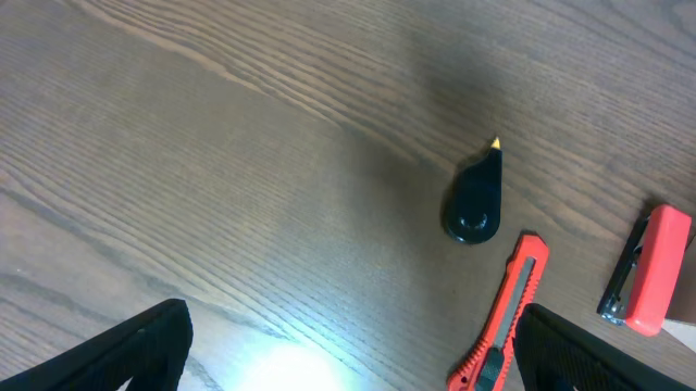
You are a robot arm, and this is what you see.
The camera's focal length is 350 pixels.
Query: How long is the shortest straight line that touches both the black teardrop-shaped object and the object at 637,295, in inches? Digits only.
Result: 4.0
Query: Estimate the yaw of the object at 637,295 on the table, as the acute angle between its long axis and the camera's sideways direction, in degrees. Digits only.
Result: 63
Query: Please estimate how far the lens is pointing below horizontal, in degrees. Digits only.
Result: 78
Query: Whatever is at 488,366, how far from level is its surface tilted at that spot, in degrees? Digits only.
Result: 5
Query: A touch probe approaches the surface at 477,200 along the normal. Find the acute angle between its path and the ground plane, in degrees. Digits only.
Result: 87
